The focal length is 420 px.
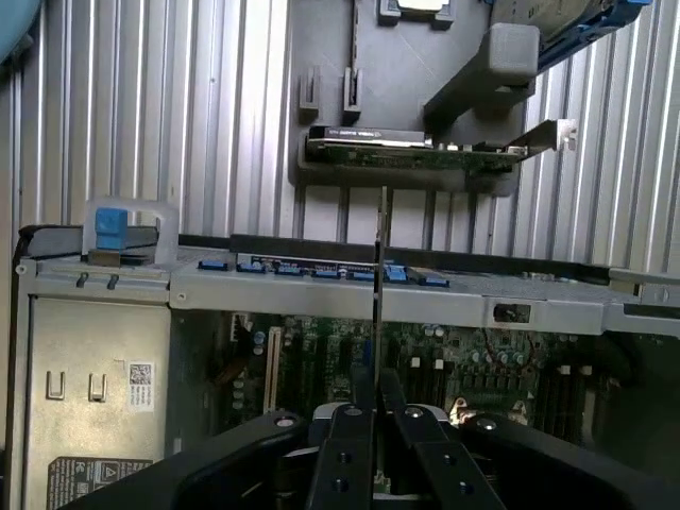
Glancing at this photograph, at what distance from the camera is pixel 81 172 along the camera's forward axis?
1.159ft

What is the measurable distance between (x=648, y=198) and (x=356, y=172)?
11.21 inches

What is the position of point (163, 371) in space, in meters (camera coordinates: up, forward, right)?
(-0.056, 0.209, -0.088)

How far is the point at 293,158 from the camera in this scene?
1.205ft

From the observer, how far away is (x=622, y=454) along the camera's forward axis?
13.57 inches

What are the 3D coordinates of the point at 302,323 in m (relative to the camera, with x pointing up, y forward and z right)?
(-0.055, 0.362, -0.032)

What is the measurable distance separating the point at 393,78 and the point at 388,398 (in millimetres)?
315

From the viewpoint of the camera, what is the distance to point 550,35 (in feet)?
0.90

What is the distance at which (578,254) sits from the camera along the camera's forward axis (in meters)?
0.40

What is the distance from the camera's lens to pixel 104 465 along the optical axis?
0.21 meters

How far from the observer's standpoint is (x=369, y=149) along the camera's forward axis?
299 mm

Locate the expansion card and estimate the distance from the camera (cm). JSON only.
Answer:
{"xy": [414, 149], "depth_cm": 29.6}

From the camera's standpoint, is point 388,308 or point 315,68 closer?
point 388,308

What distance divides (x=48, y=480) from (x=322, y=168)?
262 millimetres

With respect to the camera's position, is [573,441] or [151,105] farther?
[573,441]

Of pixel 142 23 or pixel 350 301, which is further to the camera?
pixel 142 23

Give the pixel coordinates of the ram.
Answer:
(378, 288)

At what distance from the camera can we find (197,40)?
35.5 cm

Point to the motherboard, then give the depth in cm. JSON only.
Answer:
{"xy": [446, 360], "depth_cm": 37.0}

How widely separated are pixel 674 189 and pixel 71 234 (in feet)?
1.65
